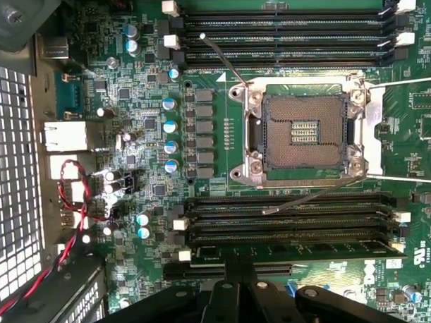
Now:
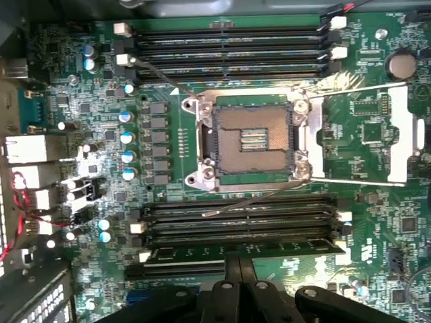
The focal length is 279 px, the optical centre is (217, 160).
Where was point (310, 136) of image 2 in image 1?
[366, 130]
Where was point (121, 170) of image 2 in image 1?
[162, 161]
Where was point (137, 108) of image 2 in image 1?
[181, 95]
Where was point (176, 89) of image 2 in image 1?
[223, 75]
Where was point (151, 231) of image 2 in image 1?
[194, 228]
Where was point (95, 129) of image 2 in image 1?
[134, 117]
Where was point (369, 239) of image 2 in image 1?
[422, 242]
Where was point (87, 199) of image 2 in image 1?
[126, 192]
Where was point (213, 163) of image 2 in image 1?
[261, 156]
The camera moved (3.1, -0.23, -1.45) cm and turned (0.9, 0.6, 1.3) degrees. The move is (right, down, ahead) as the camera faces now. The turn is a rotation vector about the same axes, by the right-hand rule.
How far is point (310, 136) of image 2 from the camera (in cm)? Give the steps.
Match in image 1: (366, 130)
Lens distortion: small
Without the rotation = (366, 130) rotated by (-0.9, -0.6, -1.3) degrees = (361, 131)
Shift in x = 361 - 310 = 51 px
Pixels from centre = 361 - 217 = 144 px
Depth = (focal length × move right - pixels from centre × move ahead) / shift = (279 × 3.1 - 144 × (-1.45)) / 51 = (864.9 - (-208.8)) / 51 = 1073.7 / 51 = 21.1 cm
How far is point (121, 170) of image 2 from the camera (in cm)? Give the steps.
Match in image 1: (162, 161)
Lens distortion: small
Without the rotation = (162, 161) rotated by (-0.9, -0.6, -1.3) degrees = (159, 167)
Shift in x = 159 - 121 = 38 px
Pixels from centre = 159 - 217 = -58 px
Depth = (focal length × move right - pixels from centre × move ahead) / shift = (279 × 3.1 - (-58) × (-1.45)) / 38 = (864.9 - 84.1) / 38 = 780.8 / 38 = 20.5 cm
